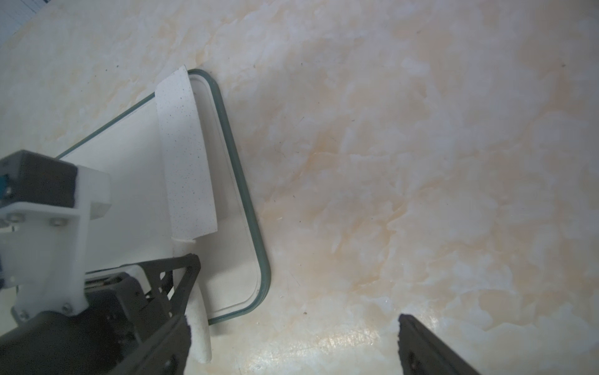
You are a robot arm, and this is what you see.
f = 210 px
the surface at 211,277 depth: 0.229 m
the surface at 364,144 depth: 0.203 m
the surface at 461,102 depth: 0.184 m
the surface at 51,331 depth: 0.105 m
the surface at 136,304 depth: 0.124 m
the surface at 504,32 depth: 0.180 m
